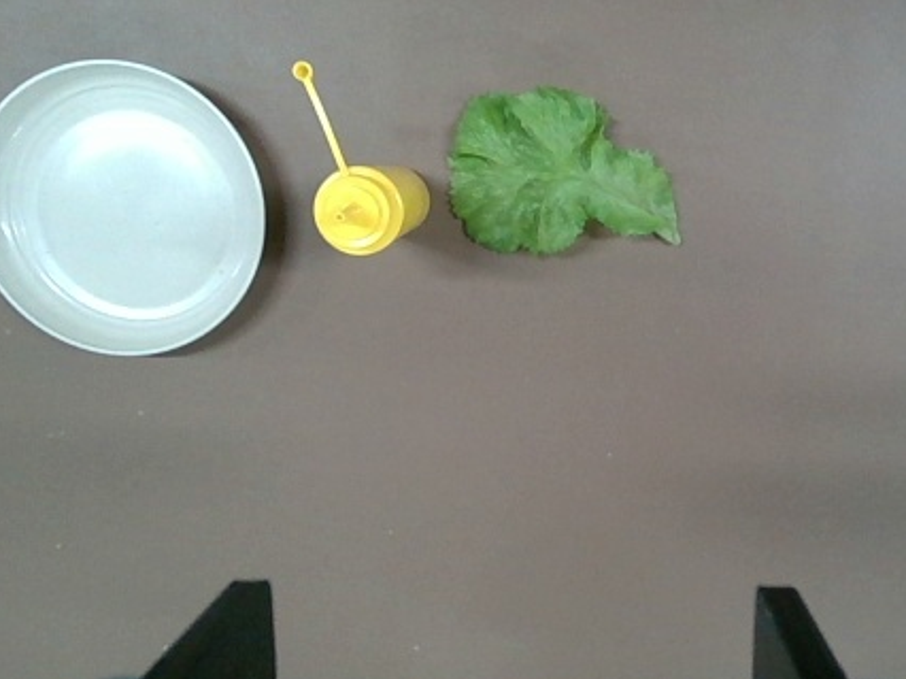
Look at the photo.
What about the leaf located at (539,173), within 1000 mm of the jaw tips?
Yes
